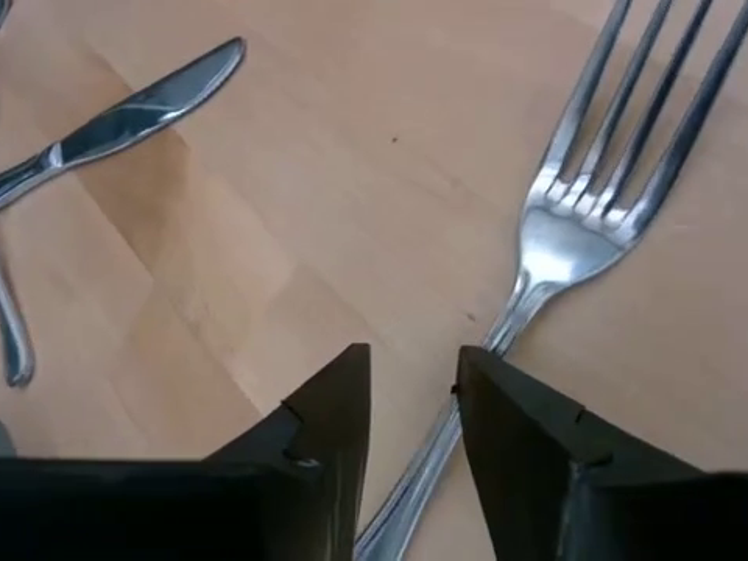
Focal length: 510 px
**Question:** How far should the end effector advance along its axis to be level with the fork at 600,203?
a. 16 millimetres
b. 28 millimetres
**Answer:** a

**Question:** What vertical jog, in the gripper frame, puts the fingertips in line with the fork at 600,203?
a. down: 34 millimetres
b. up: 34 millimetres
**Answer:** b

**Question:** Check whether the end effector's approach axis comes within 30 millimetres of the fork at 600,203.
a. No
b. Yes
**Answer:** a

